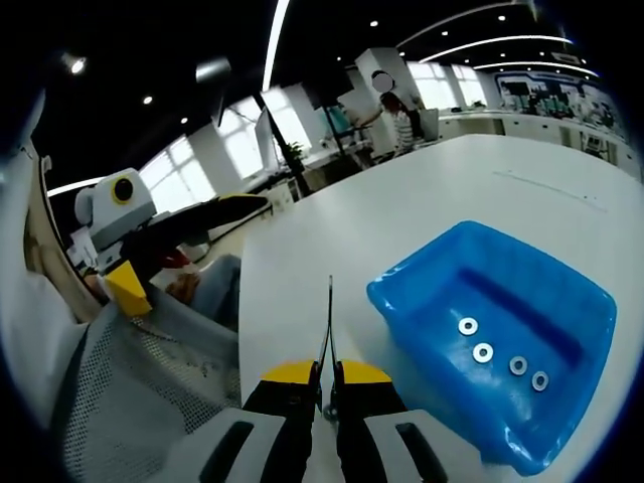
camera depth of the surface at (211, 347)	8 in
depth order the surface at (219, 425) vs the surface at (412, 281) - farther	the surface at (412, 281)
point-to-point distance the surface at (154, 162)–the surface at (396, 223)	194 in
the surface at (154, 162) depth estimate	118 in
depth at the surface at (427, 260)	6 in
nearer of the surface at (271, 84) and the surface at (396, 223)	the surface at (396, 223)
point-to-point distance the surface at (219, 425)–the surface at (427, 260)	7 in
